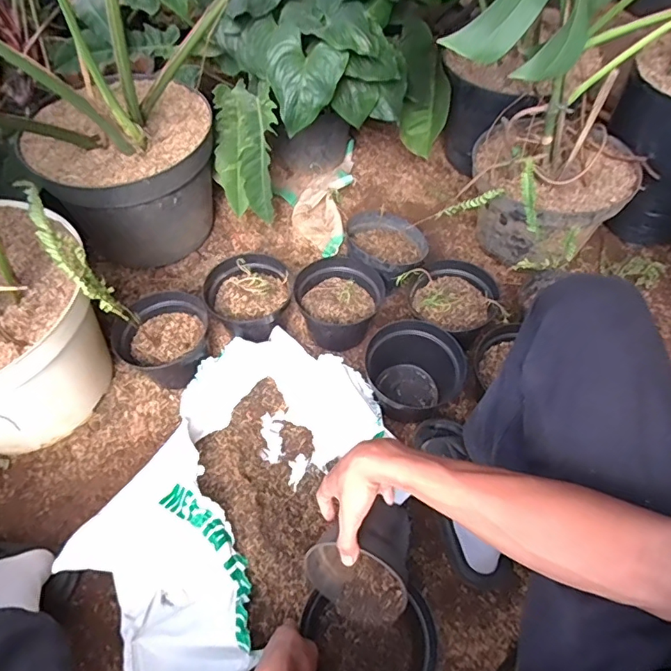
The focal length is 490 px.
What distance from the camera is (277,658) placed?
0.490 m

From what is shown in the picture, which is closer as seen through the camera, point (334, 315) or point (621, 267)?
point (334, 315)

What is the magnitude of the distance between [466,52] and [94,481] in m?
0.860

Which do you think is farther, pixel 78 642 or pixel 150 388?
pixel 150 388

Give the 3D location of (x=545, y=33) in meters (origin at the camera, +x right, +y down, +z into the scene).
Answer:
(0.534, -0.769, 1.261)

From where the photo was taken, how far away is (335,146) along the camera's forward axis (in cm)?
125.9

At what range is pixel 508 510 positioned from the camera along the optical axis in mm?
415

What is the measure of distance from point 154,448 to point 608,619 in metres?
0.725

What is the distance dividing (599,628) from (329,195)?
99.6cm

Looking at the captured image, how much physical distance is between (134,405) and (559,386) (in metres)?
0.754

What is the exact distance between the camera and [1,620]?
0.586 metres

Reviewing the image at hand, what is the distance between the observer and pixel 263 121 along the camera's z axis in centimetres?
99.7

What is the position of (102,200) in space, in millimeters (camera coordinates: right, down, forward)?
(-432, -249, 908)

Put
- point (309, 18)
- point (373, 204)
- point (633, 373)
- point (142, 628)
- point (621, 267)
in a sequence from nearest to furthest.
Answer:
1. point (633, 373)
2. point (142, 628)
3. point (309, 18)
4. point (621, 267)
5. point (373, 204)

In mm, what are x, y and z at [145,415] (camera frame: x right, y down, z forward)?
(-352, 148, 911)

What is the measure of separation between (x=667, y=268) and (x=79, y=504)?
49.57 inches

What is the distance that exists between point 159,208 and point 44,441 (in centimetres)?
47.2

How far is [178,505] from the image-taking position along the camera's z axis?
2.484 ft

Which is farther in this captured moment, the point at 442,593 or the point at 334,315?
the point at 334,315

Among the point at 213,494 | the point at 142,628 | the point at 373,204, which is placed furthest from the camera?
the point at 373,204

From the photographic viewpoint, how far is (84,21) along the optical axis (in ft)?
3.164

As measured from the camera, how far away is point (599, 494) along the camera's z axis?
394 mm

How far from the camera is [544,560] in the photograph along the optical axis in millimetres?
398
